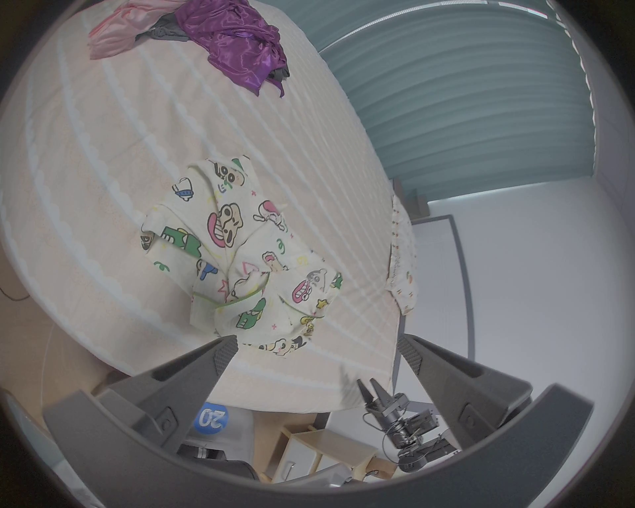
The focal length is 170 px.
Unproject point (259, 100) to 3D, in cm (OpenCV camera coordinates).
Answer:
(-13.2, -35.4, 30.1)

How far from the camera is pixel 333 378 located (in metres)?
0.391

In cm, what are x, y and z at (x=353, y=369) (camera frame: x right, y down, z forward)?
(11.6, 36.5, 47.3)

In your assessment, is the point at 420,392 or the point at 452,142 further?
the point at 452,142

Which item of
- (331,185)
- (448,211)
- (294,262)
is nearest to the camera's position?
(294,262)

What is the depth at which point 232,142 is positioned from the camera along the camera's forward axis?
249 mm

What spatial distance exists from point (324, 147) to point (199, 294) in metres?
0.531

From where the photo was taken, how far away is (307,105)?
0.455 meters

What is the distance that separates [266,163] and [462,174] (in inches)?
70.91

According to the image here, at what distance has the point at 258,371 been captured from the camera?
237 mm

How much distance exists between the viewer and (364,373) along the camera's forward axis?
1.761 feet

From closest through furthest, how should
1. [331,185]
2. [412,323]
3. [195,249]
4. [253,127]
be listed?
[195,249] < [253,127] < [331,185] < [412,323]

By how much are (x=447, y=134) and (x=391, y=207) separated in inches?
34.54

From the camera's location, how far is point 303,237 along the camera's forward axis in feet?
1.205

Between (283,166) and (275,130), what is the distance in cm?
9.6

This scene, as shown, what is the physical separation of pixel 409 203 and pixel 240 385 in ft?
6.117

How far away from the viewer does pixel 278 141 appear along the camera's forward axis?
13.28 inches

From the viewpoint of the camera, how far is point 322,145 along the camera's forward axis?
0.492m

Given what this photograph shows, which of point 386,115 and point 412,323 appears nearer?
point 412,323

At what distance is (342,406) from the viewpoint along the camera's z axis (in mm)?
409

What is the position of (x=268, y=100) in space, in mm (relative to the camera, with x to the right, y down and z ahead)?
(-117, -379, 325)

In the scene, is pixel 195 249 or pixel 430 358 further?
pixel 195 249

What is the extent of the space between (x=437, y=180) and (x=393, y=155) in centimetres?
51.2
